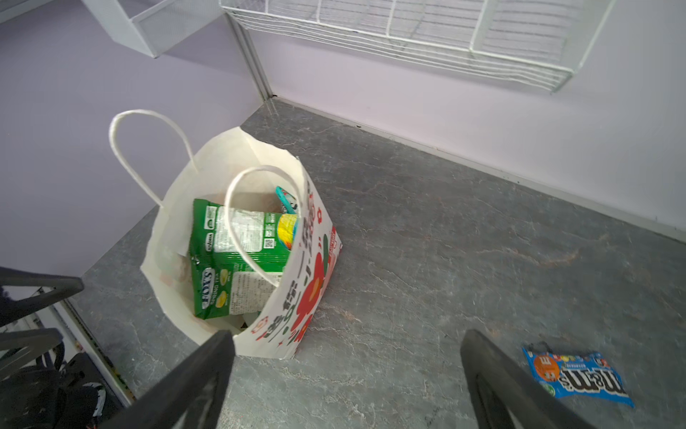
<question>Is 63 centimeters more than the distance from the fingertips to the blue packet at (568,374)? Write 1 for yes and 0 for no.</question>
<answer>1</answer>
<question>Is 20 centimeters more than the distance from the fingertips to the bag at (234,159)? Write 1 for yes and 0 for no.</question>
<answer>0</answer>
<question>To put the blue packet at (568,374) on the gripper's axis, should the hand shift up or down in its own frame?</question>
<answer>down</answer>
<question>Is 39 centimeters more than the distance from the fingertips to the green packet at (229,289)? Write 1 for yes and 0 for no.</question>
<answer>1</answer>
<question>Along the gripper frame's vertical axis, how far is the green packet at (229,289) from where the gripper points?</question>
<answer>down 12.4 centimeters</answer>
